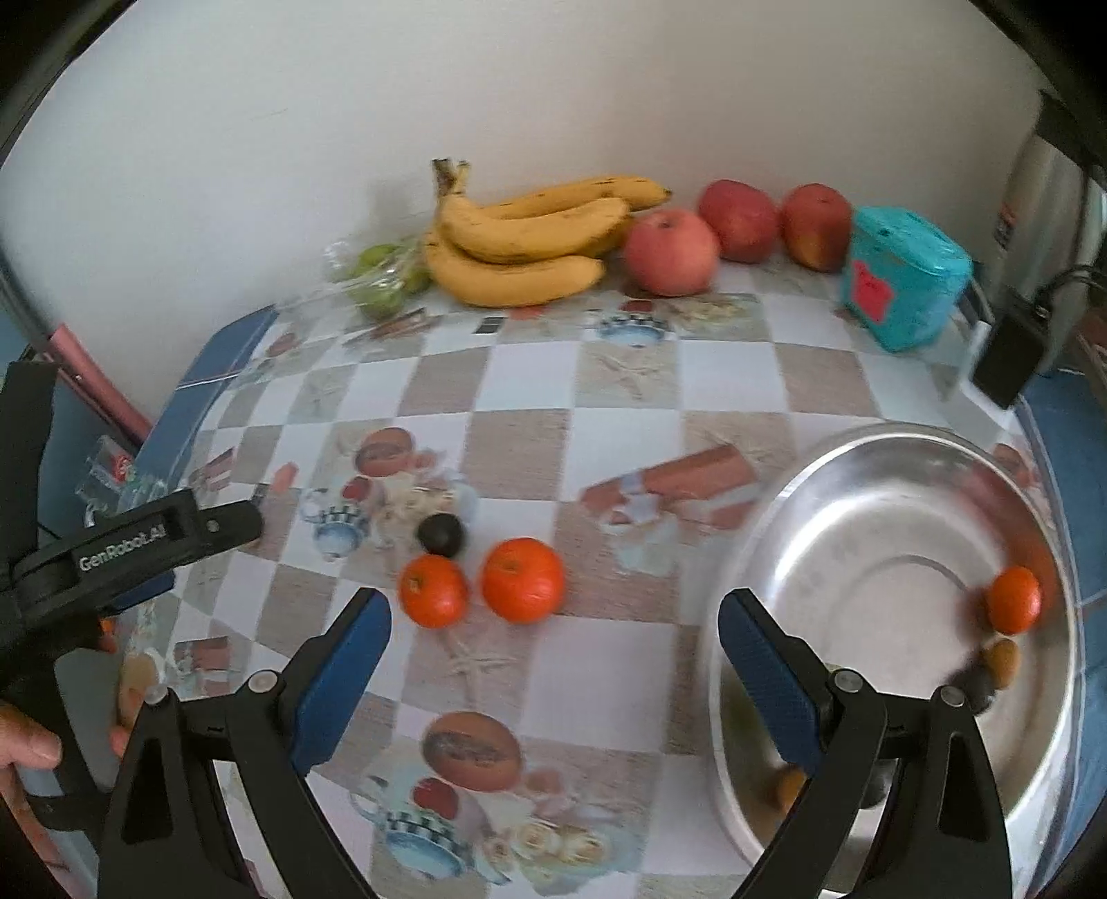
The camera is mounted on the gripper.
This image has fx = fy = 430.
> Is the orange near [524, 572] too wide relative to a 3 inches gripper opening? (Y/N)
N
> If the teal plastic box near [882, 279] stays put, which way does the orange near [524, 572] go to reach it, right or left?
right
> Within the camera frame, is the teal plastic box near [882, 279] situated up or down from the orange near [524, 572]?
up
